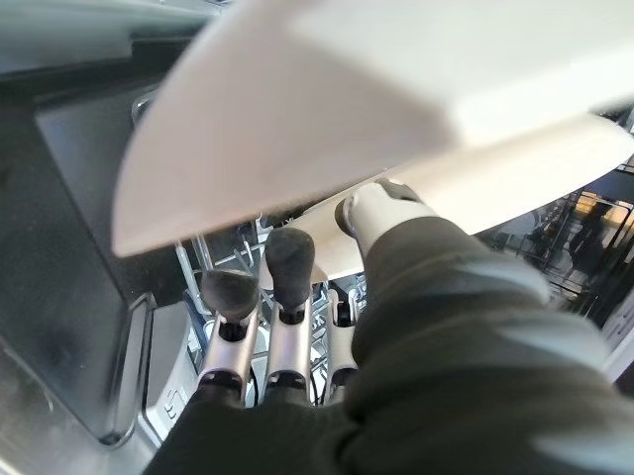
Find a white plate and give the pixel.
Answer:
(396, 128)

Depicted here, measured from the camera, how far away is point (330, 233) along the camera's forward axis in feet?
0.43

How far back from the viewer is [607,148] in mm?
139

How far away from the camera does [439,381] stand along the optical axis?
0.05 m

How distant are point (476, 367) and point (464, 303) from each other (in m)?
0.01

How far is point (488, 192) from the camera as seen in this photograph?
136mm

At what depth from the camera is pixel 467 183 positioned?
0.14 metres

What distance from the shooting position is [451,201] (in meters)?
0.13

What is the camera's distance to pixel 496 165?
0.14m

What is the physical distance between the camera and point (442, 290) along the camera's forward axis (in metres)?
0.05

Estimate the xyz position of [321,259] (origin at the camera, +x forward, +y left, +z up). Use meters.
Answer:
(0.131, -0.002, -0.007)

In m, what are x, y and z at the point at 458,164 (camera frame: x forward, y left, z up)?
(0.135, -0.063, 0.035)
